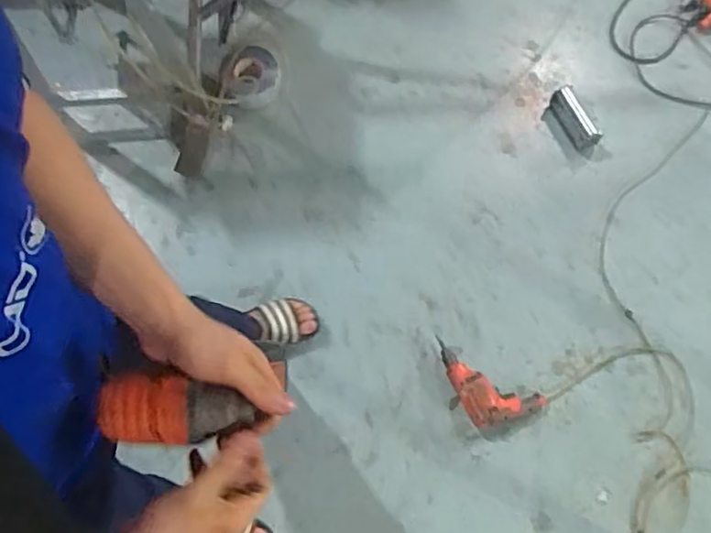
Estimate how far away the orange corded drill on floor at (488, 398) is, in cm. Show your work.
Edges: (437, 341), (548, 403)
Real size ≈ 29.3 cm
Size in the image = √((548 - 437)² + (403 - 341)²) = 127 px
Focal length ≈ 630 px
Distance = focal length · real size / size in the image = 630 · 29.3 / 127 = 145.3 cm
